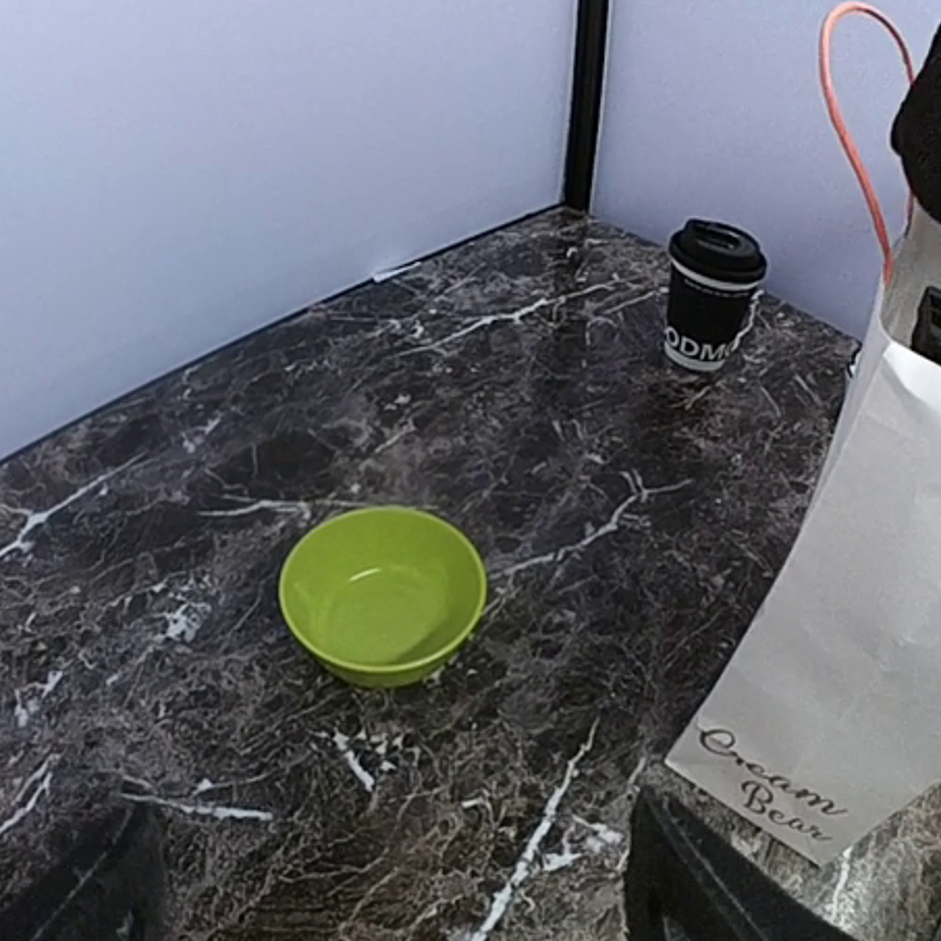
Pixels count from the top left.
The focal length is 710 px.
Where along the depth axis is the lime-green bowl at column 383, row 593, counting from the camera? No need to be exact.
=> 425 mm
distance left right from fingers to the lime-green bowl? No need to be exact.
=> 2 mm to the left
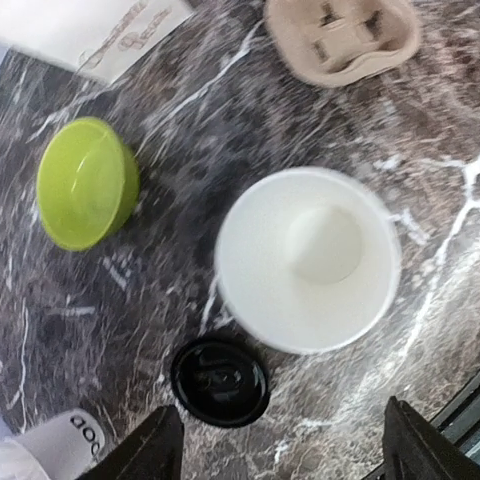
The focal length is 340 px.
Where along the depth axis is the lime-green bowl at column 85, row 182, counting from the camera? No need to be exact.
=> 299 mm
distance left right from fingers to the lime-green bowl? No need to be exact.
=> 189 mm to the left
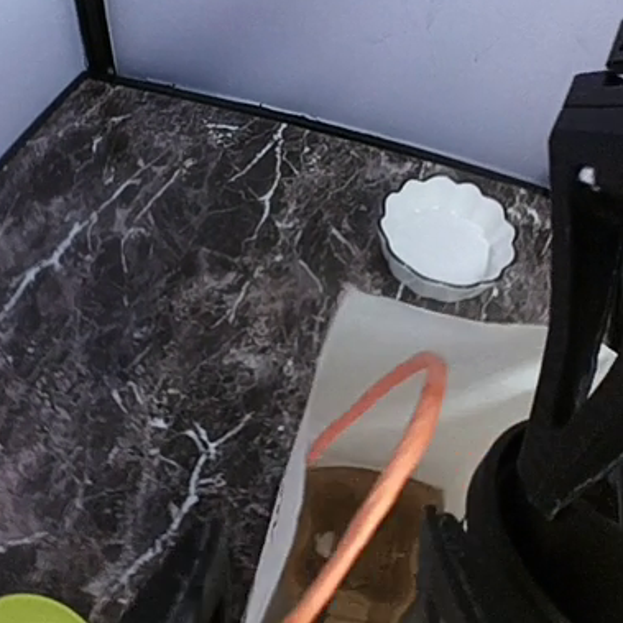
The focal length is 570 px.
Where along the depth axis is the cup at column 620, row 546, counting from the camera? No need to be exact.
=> 81 mm
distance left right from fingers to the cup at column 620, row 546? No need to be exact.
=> 54 mm to the right
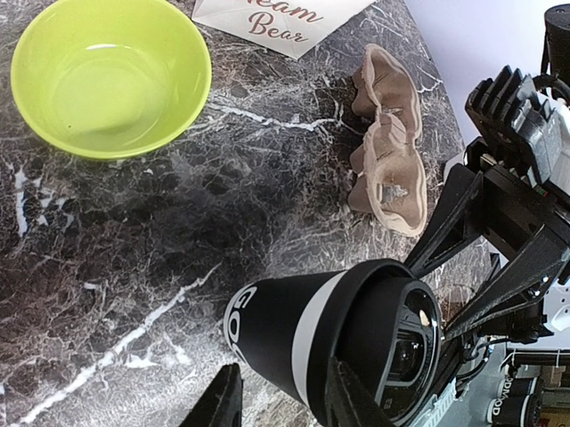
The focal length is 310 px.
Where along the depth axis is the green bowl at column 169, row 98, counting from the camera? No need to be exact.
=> 176 mm
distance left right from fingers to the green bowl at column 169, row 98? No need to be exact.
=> 71 mm to the left
